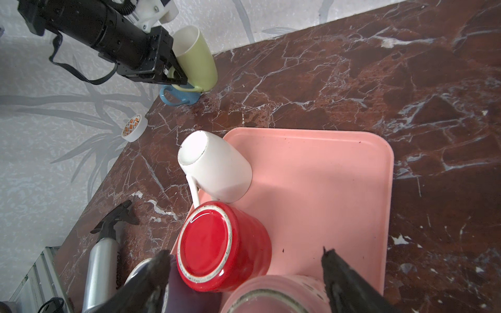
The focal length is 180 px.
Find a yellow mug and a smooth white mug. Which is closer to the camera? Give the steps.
Yellow mug: pixel (195, 56), depth ≈ 34.0 cm
Smooth white mug: pixel (216, 167), depth ≈ 23.5 cm
Comparison: 23.5 < 34.0
Closer to the camera: smooth white mug
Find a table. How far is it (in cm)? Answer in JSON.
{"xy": [352, 68], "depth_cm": 30.5}
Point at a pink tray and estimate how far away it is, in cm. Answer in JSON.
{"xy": [338, 190], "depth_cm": 22.5}
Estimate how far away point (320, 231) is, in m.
0.213
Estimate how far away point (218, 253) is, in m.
0.170
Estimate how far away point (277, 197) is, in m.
0.259
